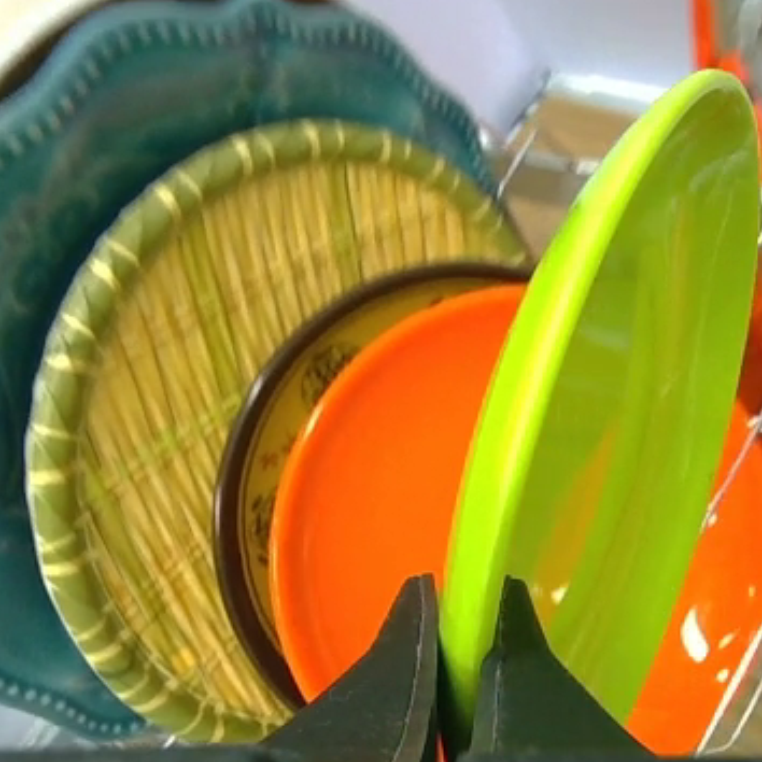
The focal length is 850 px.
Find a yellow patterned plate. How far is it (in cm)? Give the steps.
Pixel: (287, 216)
Endpoints: (92, 666), (375, 129)
Size in pixels = sqrt((375 - 92)**2 + (666 - 129)**2) = 607 px
Real size ~ 15.3 cm
Distance from the camera = focal length * real size / size in pixels = 850 * 15.3 / 607 = 21.4 cm
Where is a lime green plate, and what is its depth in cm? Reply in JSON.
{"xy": [593, 461], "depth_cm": 18.1}
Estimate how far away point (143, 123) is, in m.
0.183
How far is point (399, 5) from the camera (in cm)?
77.9
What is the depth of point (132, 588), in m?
0.204
